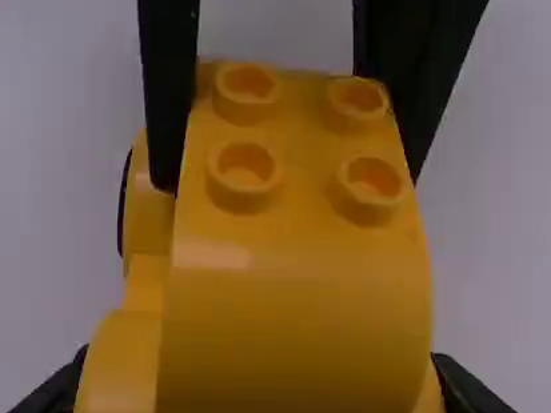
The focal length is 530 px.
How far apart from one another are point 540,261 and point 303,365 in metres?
0.104

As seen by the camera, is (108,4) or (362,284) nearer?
(362,284)

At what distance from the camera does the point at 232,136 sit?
78mm

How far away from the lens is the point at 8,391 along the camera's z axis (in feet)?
0.336

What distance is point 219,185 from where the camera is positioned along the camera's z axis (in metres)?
0.066

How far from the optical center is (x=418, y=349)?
66 millimetres

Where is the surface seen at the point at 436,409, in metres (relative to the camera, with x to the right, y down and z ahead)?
(0.024, 0.030, 0.079)

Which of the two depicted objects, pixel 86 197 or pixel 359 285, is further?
pixel 86 197

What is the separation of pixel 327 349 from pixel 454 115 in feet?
0.449

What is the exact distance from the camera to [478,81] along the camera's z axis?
19.5cm

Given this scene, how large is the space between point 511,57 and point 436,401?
172 millimetres

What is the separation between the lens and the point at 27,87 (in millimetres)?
162

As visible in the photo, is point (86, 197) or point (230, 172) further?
point (86, 197)

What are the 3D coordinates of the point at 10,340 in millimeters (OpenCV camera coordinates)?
(-57, 29, 109)

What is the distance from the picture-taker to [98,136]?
15.1 centimetres

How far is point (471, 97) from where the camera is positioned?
188mm

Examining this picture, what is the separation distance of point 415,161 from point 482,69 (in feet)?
0.426

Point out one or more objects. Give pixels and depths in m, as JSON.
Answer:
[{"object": "smooth curved block", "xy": [294, 339], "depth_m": 0.064}]
